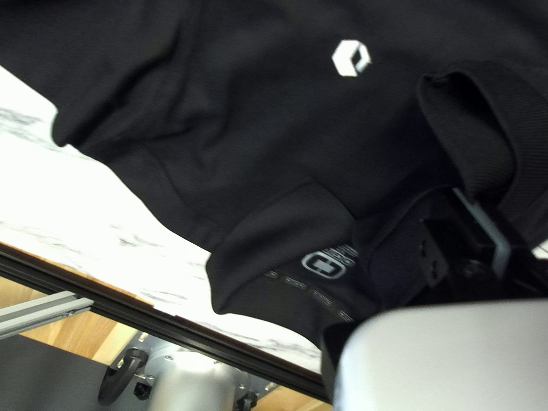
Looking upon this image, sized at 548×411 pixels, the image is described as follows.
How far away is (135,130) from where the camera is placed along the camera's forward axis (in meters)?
0.290

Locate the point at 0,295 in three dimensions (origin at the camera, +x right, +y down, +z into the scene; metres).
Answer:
(-0.288, 0.095, 0.455)

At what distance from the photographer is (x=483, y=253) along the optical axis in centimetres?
11.3

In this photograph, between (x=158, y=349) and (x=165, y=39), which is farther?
(x=158, y=349)

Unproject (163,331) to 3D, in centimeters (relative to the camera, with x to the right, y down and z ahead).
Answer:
(-11.7, 13.4, 45.3)

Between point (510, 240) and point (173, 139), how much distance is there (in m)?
0.237

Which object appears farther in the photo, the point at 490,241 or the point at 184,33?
the point at 184,33

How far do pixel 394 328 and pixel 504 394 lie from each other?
0.062 ft

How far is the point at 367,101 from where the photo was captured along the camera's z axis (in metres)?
0.265

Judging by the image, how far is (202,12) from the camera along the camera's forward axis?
9.50 inches

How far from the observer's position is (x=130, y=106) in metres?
0.280

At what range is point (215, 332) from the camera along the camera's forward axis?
461 millimetres

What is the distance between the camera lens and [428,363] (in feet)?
0.218

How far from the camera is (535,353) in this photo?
6.6 cm

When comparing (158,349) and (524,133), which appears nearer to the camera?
(524,133)

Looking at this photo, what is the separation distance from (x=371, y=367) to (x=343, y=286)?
317mm

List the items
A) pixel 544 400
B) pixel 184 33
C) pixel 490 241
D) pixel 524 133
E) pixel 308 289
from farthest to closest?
pixel 308 289 > pixel 184 33 > pixel 524 133 > pixel 490 241 > pixel 544 400

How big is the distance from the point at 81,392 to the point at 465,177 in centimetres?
57.7

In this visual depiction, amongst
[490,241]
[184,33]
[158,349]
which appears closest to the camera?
[490,241]

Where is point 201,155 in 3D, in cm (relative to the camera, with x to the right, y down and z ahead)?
(-5.2, -3.6, 30.2)

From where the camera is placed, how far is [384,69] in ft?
0.821

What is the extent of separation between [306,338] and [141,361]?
20.2 centimetres

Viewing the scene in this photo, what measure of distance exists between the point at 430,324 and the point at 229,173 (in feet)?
0.806
